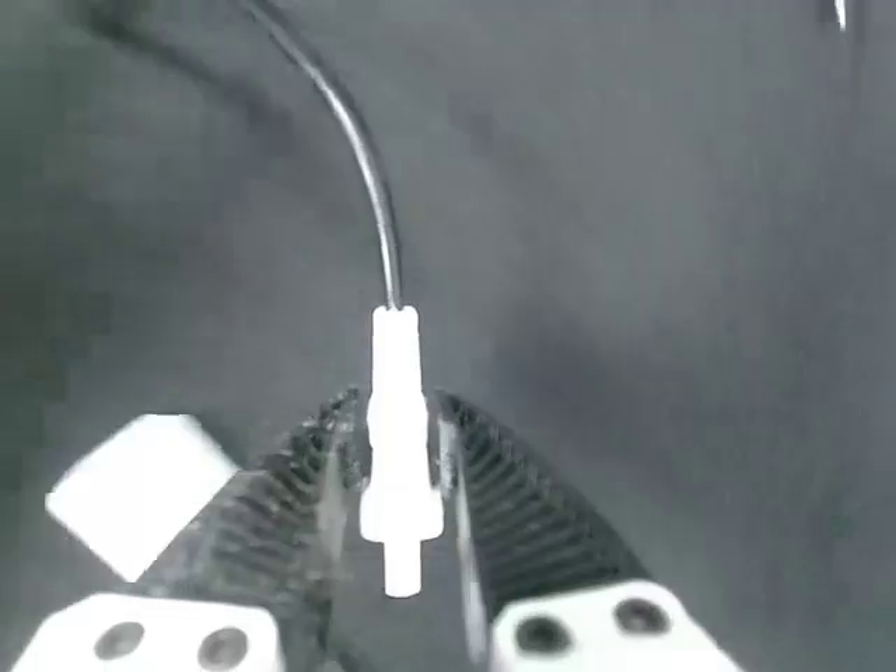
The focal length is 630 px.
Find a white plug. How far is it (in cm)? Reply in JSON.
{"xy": [402, 514], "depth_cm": 12.1}
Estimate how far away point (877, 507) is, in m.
0.189
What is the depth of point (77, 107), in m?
0.153
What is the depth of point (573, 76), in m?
0.159
